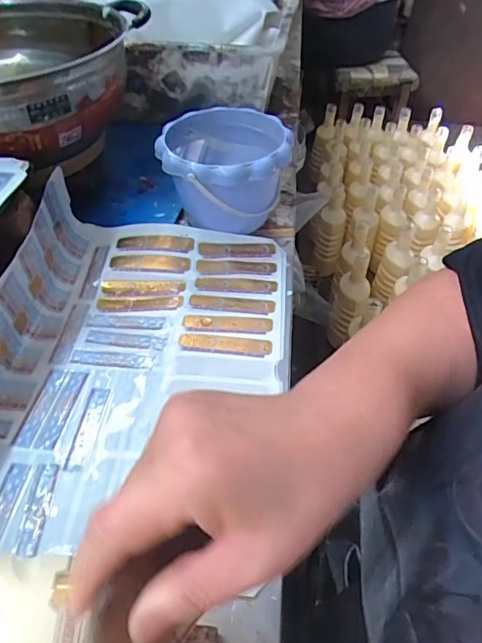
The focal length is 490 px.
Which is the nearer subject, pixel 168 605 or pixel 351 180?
pixel 168 605

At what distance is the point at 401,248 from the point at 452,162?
540mm

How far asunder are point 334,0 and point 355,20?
8.95 inches

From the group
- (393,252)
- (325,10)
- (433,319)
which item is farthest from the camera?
(325,10)

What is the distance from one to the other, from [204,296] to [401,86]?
1.766 meters

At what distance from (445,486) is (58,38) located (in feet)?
2.372

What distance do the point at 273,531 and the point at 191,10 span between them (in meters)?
0.934

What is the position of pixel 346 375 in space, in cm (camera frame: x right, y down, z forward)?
(5.5, 2.8, 25.4)

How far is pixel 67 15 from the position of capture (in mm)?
645

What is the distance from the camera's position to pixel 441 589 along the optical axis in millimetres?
204

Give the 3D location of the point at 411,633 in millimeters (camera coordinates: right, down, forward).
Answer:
(73, 134, 210)

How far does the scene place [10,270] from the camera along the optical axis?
0.450m

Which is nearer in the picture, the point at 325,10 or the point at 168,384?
the point at 168,384

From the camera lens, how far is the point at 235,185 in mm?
520

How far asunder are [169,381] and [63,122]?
0.294 metres

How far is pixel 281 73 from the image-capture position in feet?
3.150

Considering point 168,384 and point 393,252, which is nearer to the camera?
point 168,384

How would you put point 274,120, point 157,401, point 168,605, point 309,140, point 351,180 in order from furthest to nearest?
point 309,140, point 351,180, point 274,120, point 157,401, point 168,605

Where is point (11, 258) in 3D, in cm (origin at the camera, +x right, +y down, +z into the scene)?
(-21.2, -5.8, 45.2)

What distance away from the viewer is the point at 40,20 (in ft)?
2.146

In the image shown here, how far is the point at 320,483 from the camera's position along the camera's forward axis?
0.199m

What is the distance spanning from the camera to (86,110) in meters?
0.522

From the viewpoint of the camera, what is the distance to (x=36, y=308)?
504 millimetres
